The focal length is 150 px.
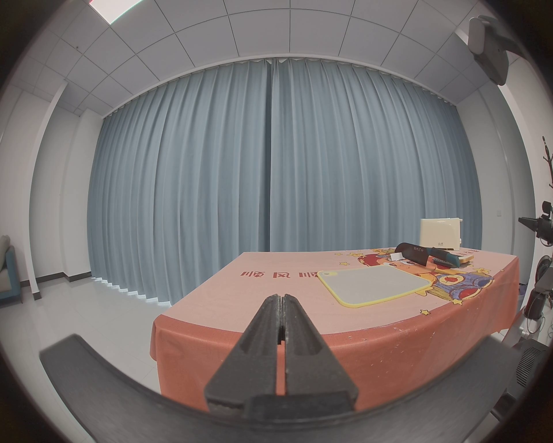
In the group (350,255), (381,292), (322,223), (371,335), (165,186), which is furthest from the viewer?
(165,186)

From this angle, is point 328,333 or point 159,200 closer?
point 328,333

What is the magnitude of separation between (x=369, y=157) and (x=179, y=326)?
160.8 cm

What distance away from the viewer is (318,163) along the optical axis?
3.829 ft

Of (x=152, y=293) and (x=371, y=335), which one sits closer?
(x=371, y=335)

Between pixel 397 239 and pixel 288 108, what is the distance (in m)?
1.600

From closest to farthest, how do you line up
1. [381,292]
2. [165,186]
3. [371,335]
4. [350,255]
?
[371,335], [381,292], [350,255], [165,186]

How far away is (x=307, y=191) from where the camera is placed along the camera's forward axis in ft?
4.039

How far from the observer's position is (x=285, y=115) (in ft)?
3.941

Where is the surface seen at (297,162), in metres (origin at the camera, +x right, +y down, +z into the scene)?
(0.170, -0.504, 1.181)

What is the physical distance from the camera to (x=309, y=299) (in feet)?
0.868

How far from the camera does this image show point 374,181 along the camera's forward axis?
3.912ft

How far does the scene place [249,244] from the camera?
1.207 metres

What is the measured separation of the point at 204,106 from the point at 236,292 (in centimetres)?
179.2

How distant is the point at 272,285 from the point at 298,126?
1330mm

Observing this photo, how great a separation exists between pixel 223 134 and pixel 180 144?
486 mm

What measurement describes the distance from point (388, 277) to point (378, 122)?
5.352 feet

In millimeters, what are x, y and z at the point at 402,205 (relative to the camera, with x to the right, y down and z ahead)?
(1192, -169, 1154)

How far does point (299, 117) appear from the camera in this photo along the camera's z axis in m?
1.188

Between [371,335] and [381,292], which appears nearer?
[371,335]

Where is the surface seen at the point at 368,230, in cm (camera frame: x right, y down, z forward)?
(79.7, 6.8, 117.5)

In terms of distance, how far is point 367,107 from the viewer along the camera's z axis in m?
1.153

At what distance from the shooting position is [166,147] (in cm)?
125.4
